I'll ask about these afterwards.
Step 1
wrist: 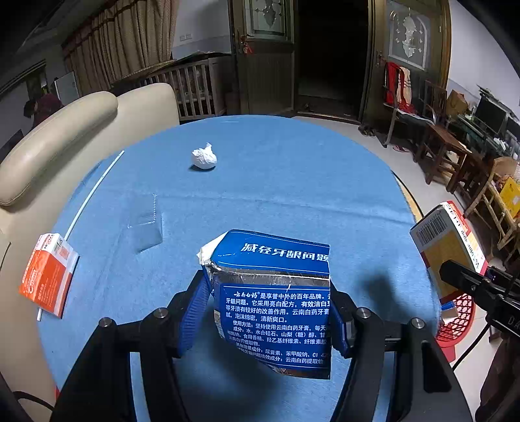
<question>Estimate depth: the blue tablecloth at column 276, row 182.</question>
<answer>343 mm.</answer>
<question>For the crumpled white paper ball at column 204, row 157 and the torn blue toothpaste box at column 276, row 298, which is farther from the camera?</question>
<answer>The crumpled white paper ball.</answer>
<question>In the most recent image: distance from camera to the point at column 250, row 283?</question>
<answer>101 mm.</answer>
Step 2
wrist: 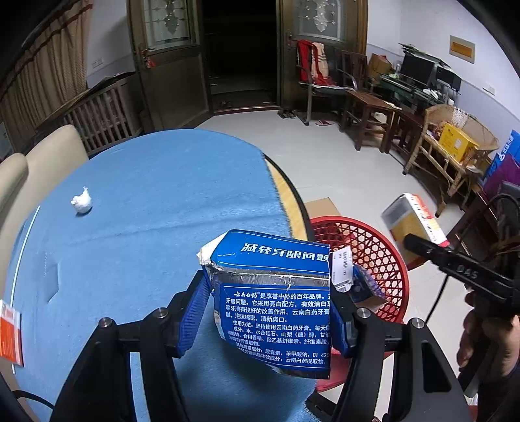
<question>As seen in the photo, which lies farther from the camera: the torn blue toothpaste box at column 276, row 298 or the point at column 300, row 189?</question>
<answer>The point at column 300, row 189.</answer>
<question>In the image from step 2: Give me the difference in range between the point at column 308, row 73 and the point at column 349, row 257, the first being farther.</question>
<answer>1280 mm.</answer>
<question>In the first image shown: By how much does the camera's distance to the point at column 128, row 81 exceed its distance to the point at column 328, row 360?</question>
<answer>1392 mm.</answer>
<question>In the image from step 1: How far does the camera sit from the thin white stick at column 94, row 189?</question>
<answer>375 mm.</answer>
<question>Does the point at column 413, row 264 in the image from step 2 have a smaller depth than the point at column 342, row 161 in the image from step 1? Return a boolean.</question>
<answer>True</answer>
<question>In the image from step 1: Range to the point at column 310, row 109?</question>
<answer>2443 mm.</answer>
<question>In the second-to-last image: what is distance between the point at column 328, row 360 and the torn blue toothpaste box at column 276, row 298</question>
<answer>42 mm.</answer>
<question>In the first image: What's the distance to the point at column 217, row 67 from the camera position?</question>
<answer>1482 mm.</answer>
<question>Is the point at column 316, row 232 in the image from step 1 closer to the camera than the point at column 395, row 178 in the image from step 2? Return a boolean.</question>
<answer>True</answer>
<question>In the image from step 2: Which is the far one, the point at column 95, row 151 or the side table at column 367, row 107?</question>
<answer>The point at column 95, row 151.</answer>
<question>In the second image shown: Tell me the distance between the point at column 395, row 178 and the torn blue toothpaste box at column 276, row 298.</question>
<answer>1766 mm.</answer>
